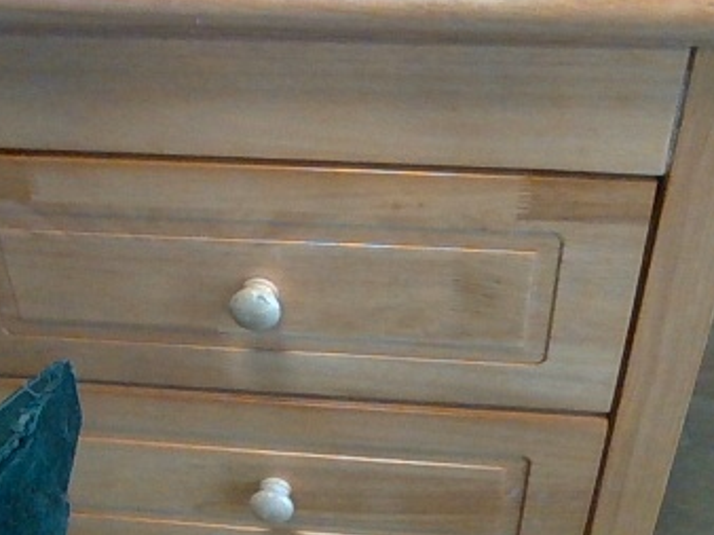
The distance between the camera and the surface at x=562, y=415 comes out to 47 centimetres.
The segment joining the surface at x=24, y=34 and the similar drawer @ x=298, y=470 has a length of 29 centimetres.
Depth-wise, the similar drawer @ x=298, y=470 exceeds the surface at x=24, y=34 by 16 centimetres.
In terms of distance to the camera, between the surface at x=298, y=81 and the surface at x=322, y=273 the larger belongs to the surface at x=322, y=273.
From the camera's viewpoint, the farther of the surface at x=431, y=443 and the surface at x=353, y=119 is the surface at x=431, y=443.
